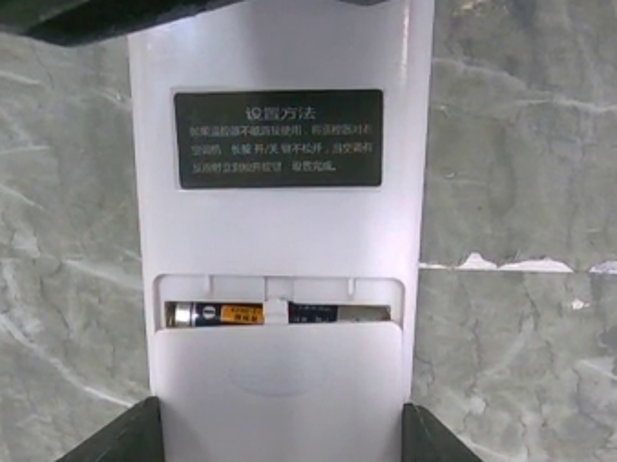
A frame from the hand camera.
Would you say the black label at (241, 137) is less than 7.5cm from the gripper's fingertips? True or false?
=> True.
